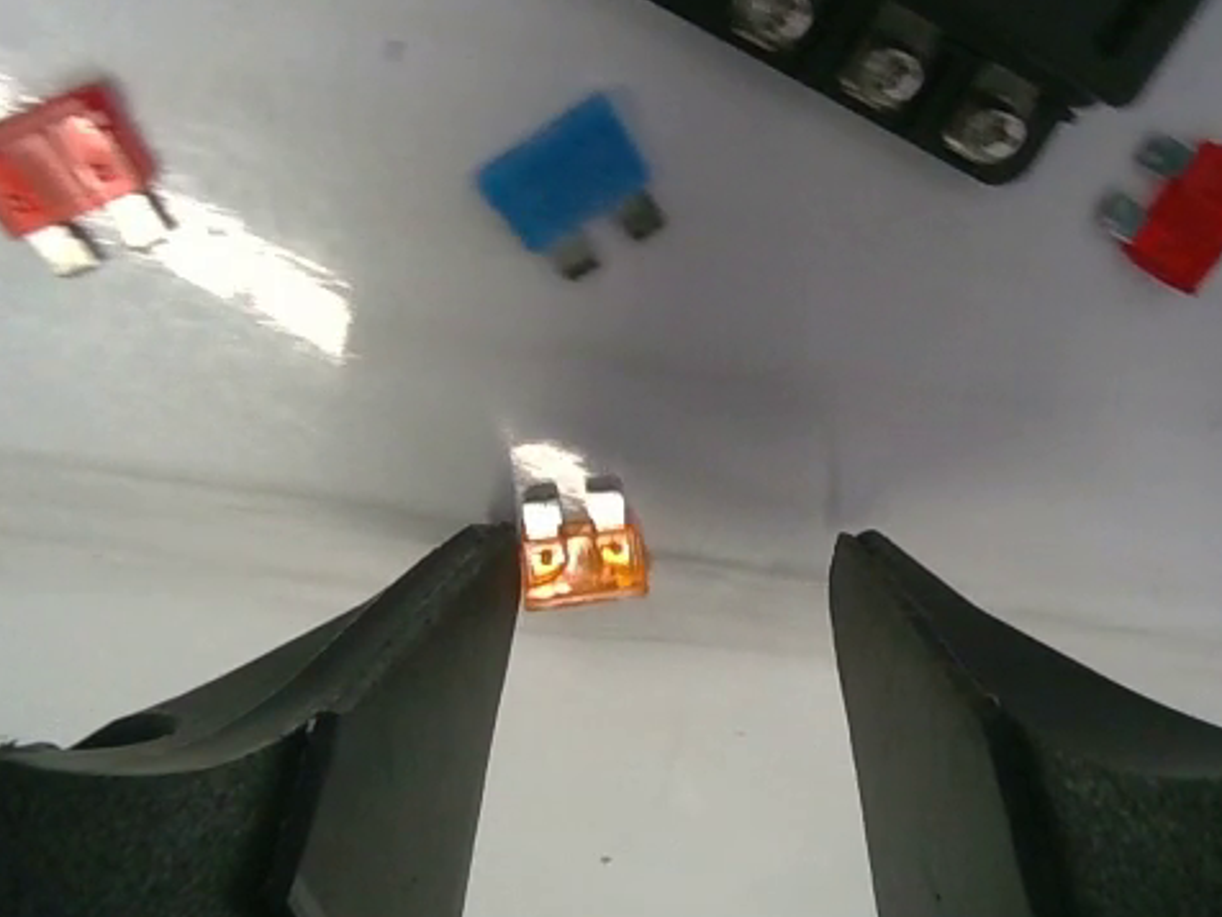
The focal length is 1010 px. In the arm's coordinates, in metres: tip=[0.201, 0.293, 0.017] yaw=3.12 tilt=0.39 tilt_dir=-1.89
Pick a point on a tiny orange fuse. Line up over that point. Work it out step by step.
Tiny orange fuse: at (578, 550)
Going straight down, the gripper lands at: (652, 535)
Gap right in the image ≈ -0.011 m
Gap up in the image ≈ 0.000 m
Image right, in the arm's axes = (cos(yaw), sin(yaw)) = (cos(3.12), sin(3.12)) = (-1.000, 0.022)
Image up, in the arm's axes = (-sin(yaw), cos(yaw)) = (-0.022, -1.000)
Move = gap right · image right + gap up · image up = -0.011 · (-1.000, 0.022) + 0.000 · (-0.022, -1.000) = (0.011, 0.000) m
Target = tip + move = (0.201, 0.293) + (0.011, 0.000) = (0.212, 0.293) m
Length of the move = √(0.011² + 0.000²) = 0.011 m
Lined up to begin with (within 0.02 m)? 0.011 < 0.02, so yes
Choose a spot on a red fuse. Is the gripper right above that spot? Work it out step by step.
Red fuse: at (60, 163)
Going straight down, the gripper lands at: (652, 535)
Gap right in the image ≈ -0.067 m
Gap up in the image ≈ 0.060 m
Image right, in the arm's axes = (cos(yaw), sin(yaw)) = (cos(3.12), sin(3.12)) = (-1.000, 0.022)
Image up, in the arm's axes = (-sin(yaw), cos(yaw)) = (-0.022, -1.000)
Move = gap right · image right + gap up · image up = -0.067 · (-1.000, 0.022) + 0.060 · (-0.022, -1.000) = (0.066, -0.061) m
Target = tip + move = (0.201, 0.293) + (0.066, -0.061) = (0.267, 0.232) m
Length of the move = √(0.066² + (-0.061)²) = 0.090 m
Lined up (within 0.02 m)? 0.090 ≥ 0.02, so no
